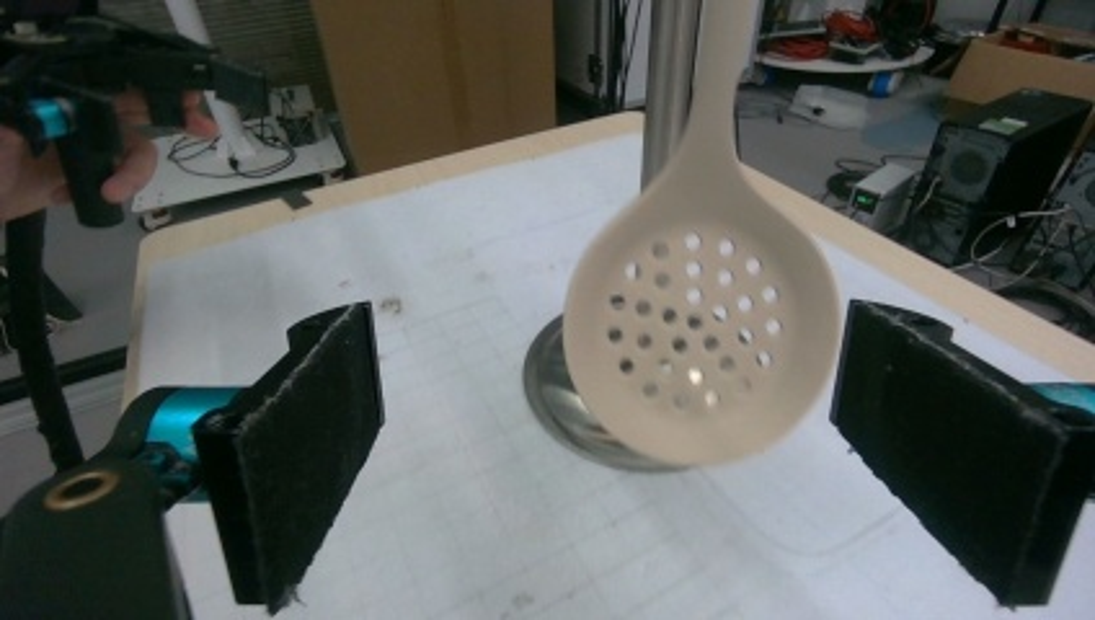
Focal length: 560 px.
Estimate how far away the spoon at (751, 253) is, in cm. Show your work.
Actual size: about 7.6 cm
Endpoints: (638, 199), (838, 295)
Apparent size = sqrt((838 - 638)^2 + (295 - 199)^2) = 222 px
Depth = focal length * actual size / apparent size = 560 * 7.6 / 222 = 19.2 cm
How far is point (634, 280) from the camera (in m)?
0.207
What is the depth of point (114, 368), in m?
1.290
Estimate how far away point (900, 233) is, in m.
1.559
